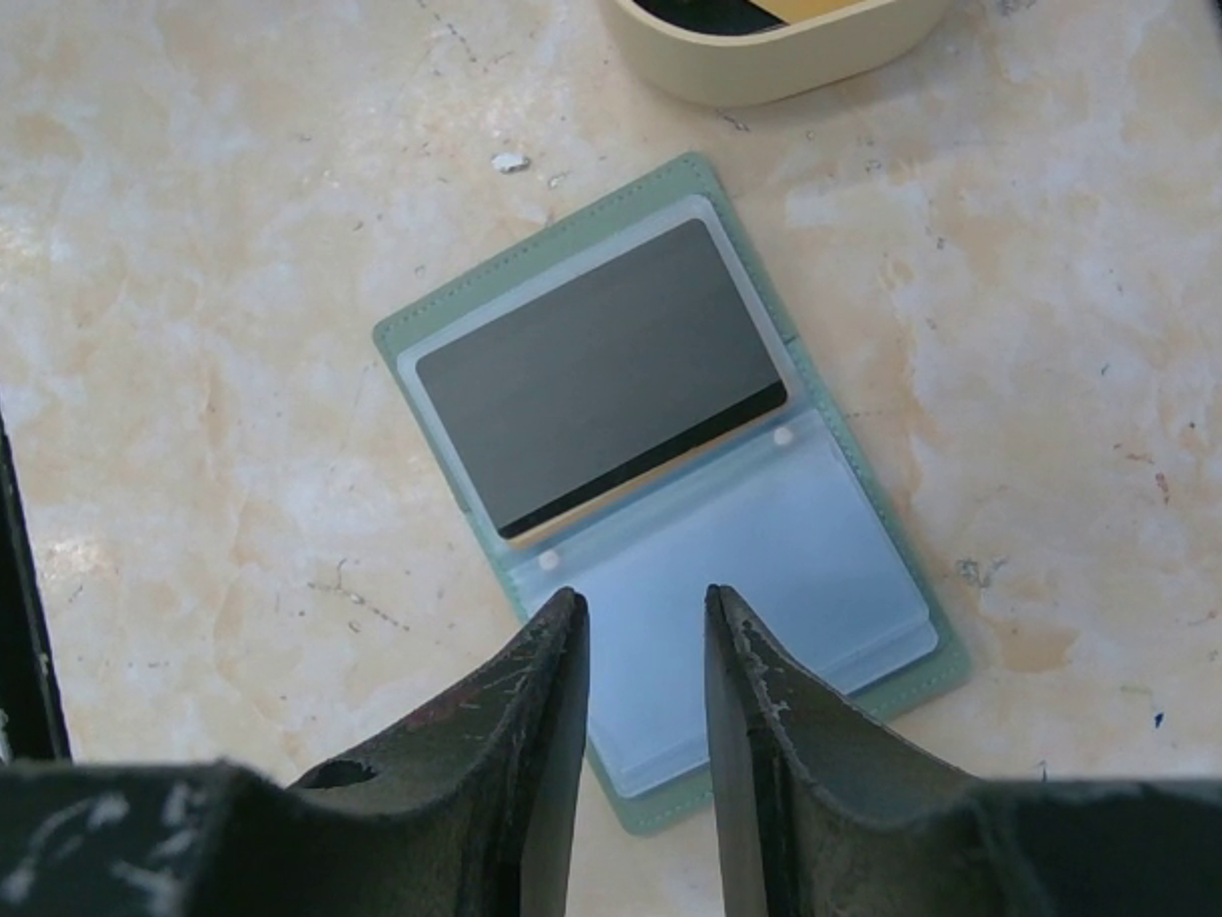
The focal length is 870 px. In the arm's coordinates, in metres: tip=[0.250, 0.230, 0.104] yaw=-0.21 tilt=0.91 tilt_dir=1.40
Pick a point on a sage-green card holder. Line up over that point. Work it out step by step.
Sage-green card holder: at (647, 452)
Spot straight below the gripper: (666, 576)
Gap right in the image ~ -0.005 m
Gap up in the image ~ 0.033 m
Image right, in the arm's axes = (cos(yaw), sin(yaw)) = (cos(-0.21), sin(-0.21)) = (0.978, -0.208)
Image up, in the arm's axes = (-sin(yaw), cos(yaw)) = (0.208, 0.978)
Move = gap right * image right + gap up * image up = -0.005 * (0.978, -0.208) + 0.033 * (0.208, 0.978) = (0.002, 0.033) m
Target = tip + move = (0.250, 0.230) + (0.002, 0.033) = (0.252, 0.263) m
Distance to move = sqrt(0.002**2 + 0.033**2) = 0.033 m
Lined up before the move (within 0.02 m)? 0.033 >= 0.02, so no
